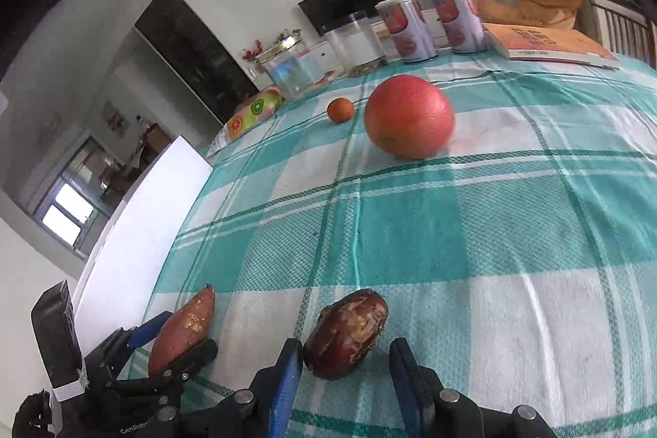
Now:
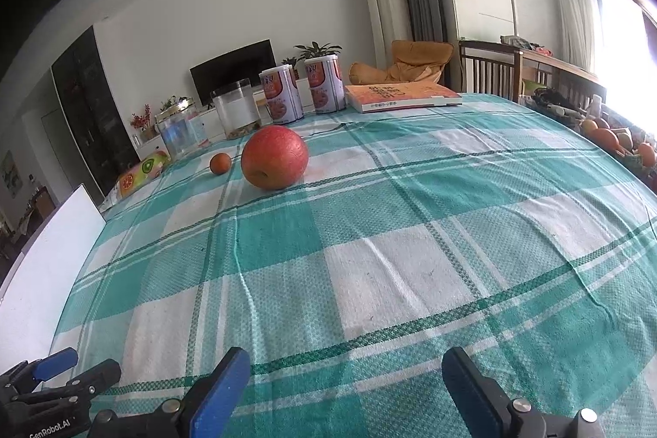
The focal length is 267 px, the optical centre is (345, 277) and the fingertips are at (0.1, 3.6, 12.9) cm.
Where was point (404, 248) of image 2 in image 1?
[568, 307]
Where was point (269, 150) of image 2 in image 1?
[403, 112]
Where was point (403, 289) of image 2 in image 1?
[551, 376]
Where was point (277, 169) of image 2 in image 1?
[415, 139]
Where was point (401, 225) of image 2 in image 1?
[571, 264]
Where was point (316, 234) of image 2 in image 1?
[462, 249]
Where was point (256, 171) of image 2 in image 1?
[386, 138]
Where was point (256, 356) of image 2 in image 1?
[360, 413]
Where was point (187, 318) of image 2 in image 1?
[288, 332]
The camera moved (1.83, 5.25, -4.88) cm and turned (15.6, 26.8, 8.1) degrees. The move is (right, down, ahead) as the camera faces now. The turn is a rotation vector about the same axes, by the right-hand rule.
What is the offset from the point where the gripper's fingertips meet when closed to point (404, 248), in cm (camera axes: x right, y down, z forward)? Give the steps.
Same point in image 1: (568, 307)
Lens distortion: large, but it has little effect on this depth
Without the rotation = (568, 307) rotated by (-15.6, -26.8, -8.1) degrees = (418, 351)
Parallax in y = 351 − 248 = 103 px
Pixels from centre = 351 − 277 = 74 px
Depth = (focal length × move down − pixels from centre × move ahead) ÷ parallax = (267 × 5.25 − 74 × (-4.88)) ÷ 103 = (1401.75 − (-361.12)) ÷ 103 = 1762.87 ÷ 103 = 17.1 cm
Right of the camera = (x − centre x) × depth ÷ focal length = (404 − 345) × 17.1 ÷ 267 = 3.8 cm
Down from the camera = (y − centre y) × depth ÷ focal length = (248 − 277) × 17.1 ÷ 267 = -1.9 cm
From the fingertips = (right, down, depth) − fingertips = (3.8, -1.9, 17.1) − (0.1, 3.6, 12.9) = (3.7, -5.5, 4.2) cm
Would closing now pinch that exact spot? no
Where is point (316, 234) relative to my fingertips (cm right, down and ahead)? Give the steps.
Same point in image 1: (462, 249)
Lens distortion: small
Without the rotation = (462, 249) rotated by (-15.6, -26.8, -8.1) degrees = (331, 316)
Parallax in y = 316 − 234 = 82 px
Pixels from centre = 316 − 277 = 39 px
Depth = (focal length × move down − pixels from centre × move ahead) ÷ parallax = (267 × 5.25 − 39 × (-4.88)) ÷ 82 = (1401.75 − (-190.32)) ÷ 82 = 1592.07 ÷ 82 = 19.4 cm
Right of the camera = (x − centre x) × depth ÷ focal length = (316 − 345) × 19.4 ÷ 267 = -2.1 cm
Down from the camera = (y − centre y) × depth ÷ focal length = (234 − 277) × 19.4 ÷ 267 = -3.1 cm
From the fingertips = (right, down, depth) − fingertips = (-2.1, -3.1, 19.4) − (0.1, 3.6, 12.9) = (-2.2, -6.7, 6.5) cm
Would closing now pinch that exact spot? no
